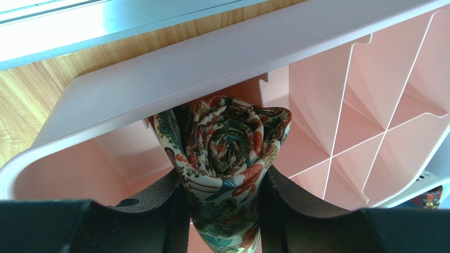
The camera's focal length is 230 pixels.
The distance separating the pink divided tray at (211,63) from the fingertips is 65 mm.
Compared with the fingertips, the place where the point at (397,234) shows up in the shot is lower.
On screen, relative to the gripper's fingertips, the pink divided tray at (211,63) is higher.
